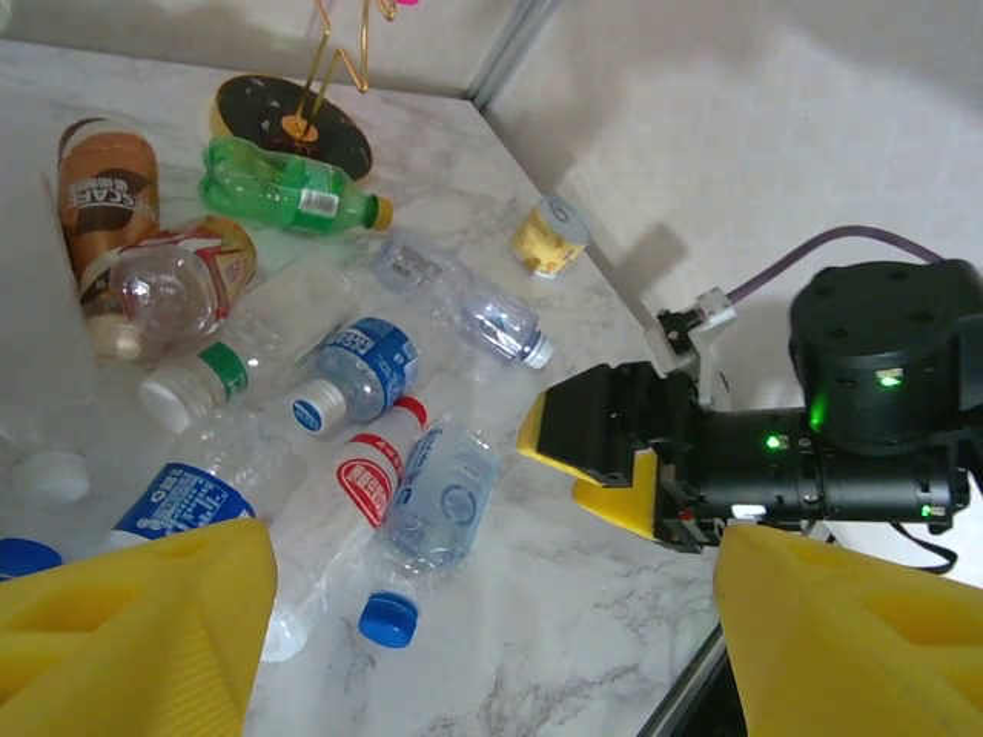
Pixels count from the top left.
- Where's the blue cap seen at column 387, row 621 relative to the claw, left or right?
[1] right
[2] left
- [2]
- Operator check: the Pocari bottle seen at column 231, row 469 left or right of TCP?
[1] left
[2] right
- [1]
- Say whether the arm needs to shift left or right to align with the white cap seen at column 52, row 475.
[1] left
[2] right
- [1]
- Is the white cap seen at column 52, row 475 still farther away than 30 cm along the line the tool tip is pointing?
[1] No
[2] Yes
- [1]
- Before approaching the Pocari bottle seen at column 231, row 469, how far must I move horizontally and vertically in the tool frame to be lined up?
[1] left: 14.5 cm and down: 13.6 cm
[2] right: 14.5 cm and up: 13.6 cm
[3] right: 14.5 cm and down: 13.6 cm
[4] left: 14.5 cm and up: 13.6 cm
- [1]
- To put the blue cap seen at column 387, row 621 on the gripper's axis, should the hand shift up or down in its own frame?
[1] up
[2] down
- [2]
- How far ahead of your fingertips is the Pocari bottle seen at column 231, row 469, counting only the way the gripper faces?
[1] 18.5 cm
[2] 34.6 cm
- [1]
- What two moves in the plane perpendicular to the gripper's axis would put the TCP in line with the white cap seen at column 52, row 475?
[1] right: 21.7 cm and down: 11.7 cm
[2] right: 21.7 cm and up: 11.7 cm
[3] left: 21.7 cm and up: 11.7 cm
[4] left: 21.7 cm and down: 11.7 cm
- [4]
